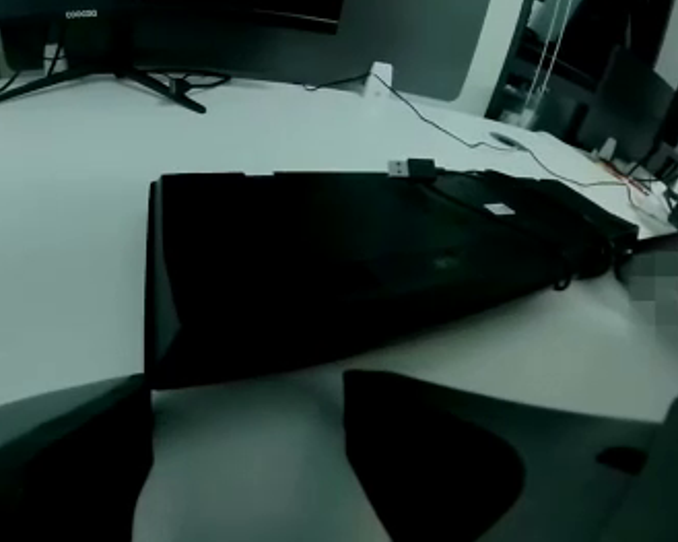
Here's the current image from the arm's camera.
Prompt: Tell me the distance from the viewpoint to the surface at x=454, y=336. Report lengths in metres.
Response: ~0.173 m

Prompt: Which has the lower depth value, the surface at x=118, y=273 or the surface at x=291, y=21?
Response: the surface at x=118, y=273

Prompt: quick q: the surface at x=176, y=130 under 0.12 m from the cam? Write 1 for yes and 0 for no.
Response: 0

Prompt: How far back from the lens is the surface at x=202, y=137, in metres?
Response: ~0.250 m

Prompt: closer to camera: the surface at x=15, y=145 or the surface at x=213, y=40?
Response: the surface at x=15, y=145

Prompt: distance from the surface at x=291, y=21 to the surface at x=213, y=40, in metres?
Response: ~0.161 m

